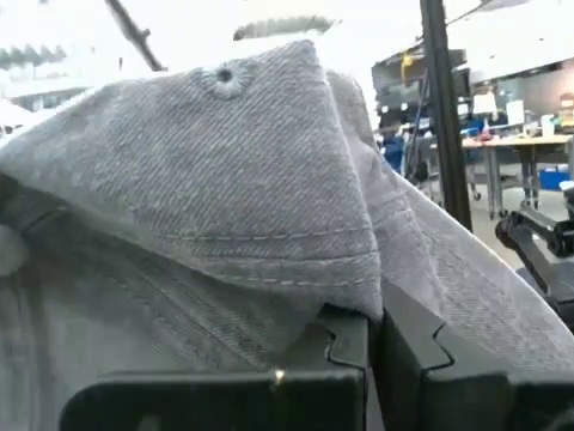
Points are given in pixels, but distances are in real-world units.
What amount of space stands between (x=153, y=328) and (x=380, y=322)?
7.1 cm

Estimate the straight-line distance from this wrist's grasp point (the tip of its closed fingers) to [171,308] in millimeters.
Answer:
56

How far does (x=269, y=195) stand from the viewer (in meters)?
0.093

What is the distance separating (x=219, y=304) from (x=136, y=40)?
341.6 cm

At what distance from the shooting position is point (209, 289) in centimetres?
11.2

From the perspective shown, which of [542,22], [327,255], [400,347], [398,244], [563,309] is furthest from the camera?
[542,22]

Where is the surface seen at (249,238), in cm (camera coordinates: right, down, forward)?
(-0.9, 0.6, 9.5)

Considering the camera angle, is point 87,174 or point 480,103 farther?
point 480,103

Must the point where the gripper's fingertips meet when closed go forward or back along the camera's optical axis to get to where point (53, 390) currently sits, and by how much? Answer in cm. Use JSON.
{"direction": "forward", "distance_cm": 2.3}

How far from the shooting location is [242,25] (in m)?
4.371

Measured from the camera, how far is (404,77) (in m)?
5.293

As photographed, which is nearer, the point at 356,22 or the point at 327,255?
the point at 327,255

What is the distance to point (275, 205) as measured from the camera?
0.093 m

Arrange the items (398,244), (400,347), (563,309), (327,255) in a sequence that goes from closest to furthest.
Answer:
(400,347) → (327,255) → (398,244) → (563,309)

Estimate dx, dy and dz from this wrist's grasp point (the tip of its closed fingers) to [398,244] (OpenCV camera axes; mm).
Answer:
(13, -11, 7)

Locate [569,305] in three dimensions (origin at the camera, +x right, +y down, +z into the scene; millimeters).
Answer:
(600, 192, 758)

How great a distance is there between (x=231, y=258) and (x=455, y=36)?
578.1 centimetres

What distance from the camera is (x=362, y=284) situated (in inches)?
3.46

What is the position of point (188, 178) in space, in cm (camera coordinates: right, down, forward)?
(-2.3, -0.9, 9.6)

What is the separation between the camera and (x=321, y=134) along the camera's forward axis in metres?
0.094

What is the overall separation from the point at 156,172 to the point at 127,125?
15 millimetres

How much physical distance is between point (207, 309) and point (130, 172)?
0.139 ft

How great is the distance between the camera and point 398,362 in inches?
2.77

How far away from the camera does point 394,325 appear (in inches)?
2.87

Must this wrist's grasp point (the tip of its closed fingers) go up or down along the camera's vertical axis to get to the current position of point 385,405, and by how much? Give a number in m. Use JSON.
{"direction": "down", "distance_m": 0.021}
